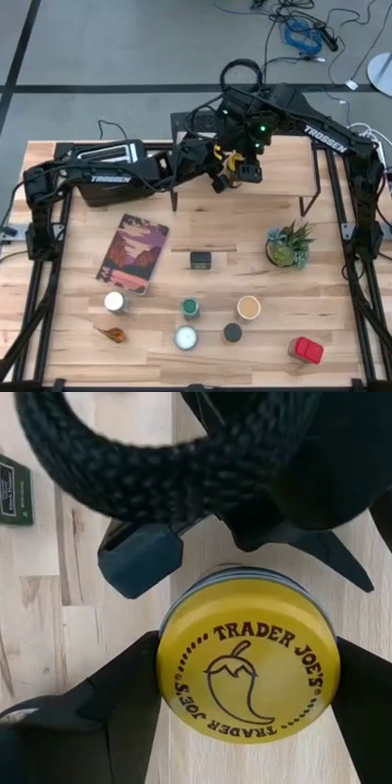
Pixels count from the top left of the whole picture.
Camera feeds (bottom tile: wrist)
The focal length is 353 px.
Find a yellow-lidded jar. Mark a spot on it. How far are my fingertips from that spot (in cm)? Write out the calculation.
Where the fingertips would meet: pixel (246, 650), depth ≈ 10.9 cm
Yellow-lidded jar: pixel (247, 668), depth ≈ 9.0 cm
Forward = object depth - fingertip depth = 9.0 - 10.9 = -1.9 cm
Right of the fingertips ≈ -0.2 cm
Down from the fingertips ≈ 0.2 cm
Total distance = sqrt(forward^2 + right^2 + down^2) = sqrt((-1.9)^2 + (-0.2)^2 + 0.2^2) = 1.9 cm
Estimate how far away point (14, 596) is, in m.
0.353
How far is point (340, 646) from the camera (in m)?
0.097
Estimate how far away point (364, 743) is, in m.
0.082
